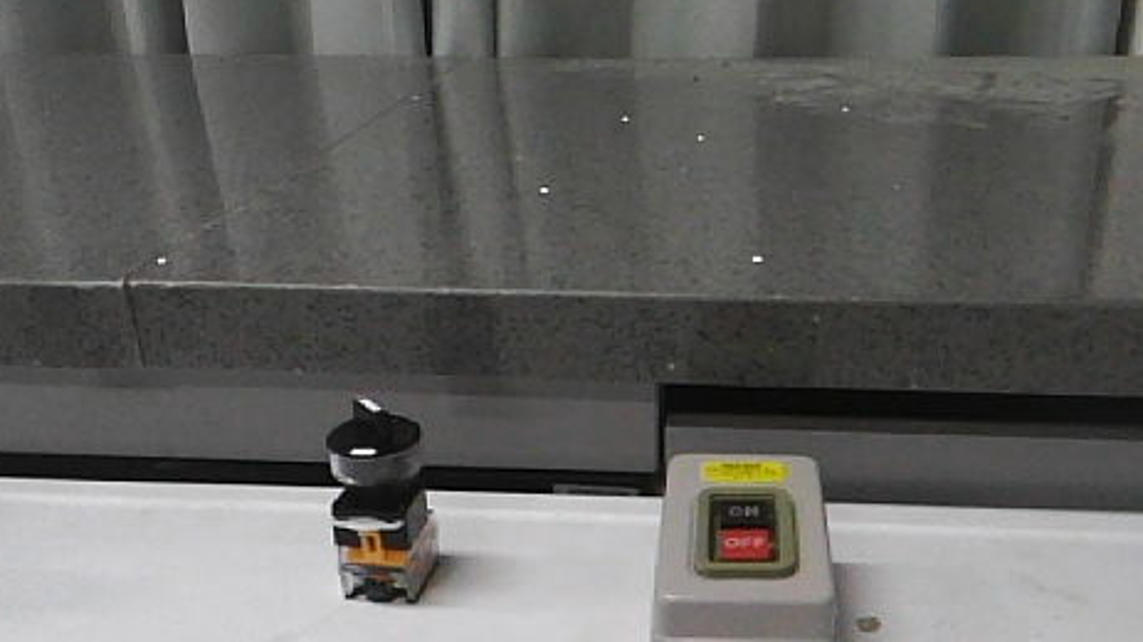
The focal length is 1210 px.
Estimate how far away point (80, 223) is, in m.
0.59
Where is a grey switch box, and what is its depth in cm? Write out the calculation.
Position in the image: (746, 596)
Opposite edges: (655, 588), (833, 588)
Apparent size = 833 − 655 = 178 px
True size ≈ 5.5 cm
Distance from the camera = focal length × true size ÷ apparent size = 1210 × 5.5 ÷ 178 = 37.4 cm
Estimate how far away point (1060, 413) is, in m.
0.51
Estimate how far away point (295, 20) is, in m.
1.11
